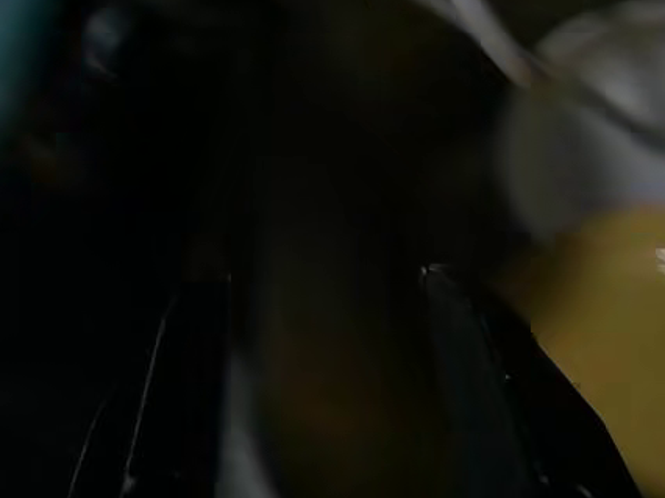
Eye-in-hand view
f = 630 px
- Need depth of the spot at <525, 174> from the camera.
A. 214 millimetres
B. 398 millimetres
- B. 398 millimetres
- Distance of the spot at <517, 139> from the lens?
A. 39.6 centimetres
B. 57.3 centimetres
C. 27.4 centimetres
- A. 39.6 centimetres
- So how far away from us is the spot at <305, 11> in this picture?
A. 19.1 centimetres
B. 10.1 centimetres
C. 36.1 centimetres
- C. 36.1 centimetres
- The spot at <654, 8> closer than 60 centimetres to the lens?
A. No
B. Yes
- B. Yes
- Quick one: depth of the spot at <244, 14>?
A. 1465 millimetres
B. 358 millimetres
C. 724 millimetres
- B. 358 millimetres
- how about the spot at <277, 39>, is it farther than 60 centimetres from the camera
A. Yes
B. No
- B. No
